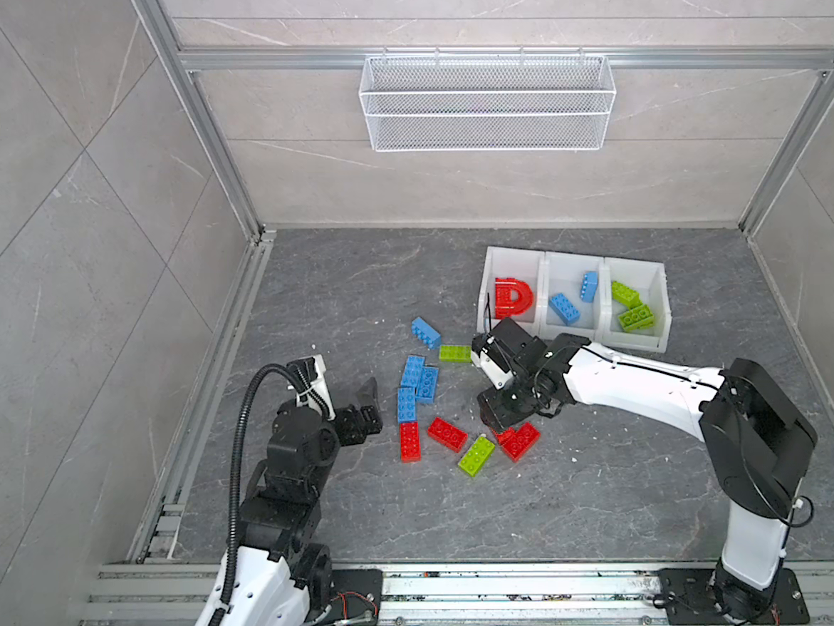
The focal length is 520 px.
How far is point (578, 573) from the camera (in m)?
0.788
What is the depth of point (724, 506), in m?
0.839
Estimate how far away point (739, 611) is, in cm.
66.3
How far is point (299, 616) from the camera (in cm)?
62.6
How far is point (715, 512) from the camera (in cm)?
83.4
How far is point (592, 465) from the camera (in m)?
0.876
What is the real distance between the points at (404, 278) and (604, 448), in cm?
53.6
